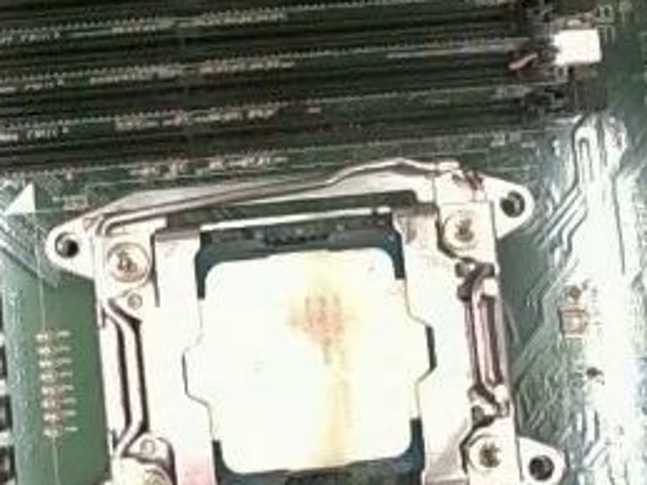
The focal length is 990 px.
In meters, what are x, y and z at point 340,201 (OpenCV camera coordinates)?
(0.004, -0.009, 0.209)

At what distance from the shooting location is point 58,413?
205 millimetres

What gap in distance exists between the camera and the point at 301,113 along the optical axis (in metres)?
0.21

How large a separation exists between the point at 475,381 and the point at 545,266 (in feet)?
0.10

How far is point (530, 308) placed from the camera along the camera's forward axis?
0.706 ft

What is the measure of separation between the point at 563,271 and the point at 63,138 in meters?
0.11

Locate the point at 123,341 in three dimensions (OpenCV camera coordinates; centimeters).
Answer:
(-4.1, 2.0, 20.3)

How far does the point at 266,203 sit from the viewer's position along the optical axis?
20.8 centimetres

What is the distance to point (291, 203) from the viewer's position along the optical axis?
0.21 m

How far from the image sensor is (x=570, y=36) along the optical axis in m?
0.20

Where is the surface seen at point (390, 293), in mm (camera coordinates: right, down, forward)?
(14, 11, 205)

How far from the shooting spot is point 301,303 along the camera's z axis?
0.665ft

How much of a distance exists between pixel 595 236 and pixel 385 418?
0.06 m

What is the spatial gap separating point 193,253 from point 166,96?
0.113 ft

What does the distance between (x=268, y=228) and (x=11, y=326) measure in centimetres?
5.8

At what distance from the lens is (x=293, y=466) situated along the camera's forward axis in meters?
0.20

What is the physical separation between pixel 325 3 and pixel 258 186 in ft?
0.14

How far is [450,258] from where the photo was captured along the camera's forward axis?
209 mm
